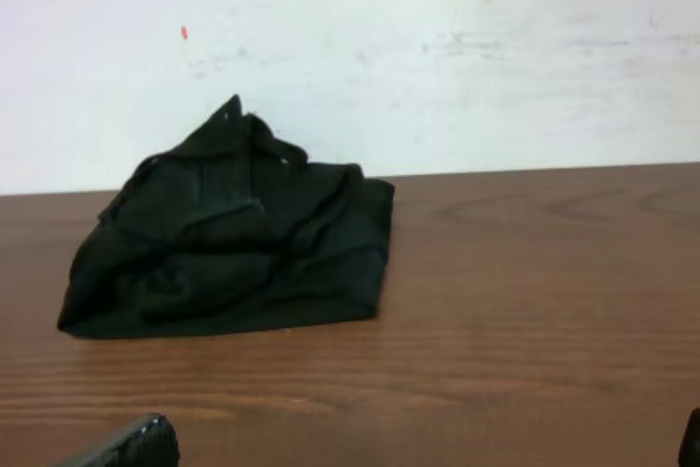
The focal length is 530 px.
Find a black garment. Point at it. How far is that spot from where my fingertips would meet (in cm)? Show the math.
Where the fingertips would meet: at (413, 437), depth ≈ 9.5 cm
Black garment: at (235, 244), depth ≈ 37.6 cm
Forward = object depth - fingertip depth = 37.6 - 9.5 = 28.1 cm
Right of the fingertips ≈ -12.9 cm
Down from the fingertips ≈ -3.8 cm
Straight-line distance = √(forward² + right² + down²) = √(28.1² + (-12.9)² + (-3.8)²) = 31.2 cm
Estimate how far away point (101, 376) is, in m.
0.353
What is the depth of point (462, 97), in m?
0.584
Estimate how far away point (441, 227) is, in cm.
51.6
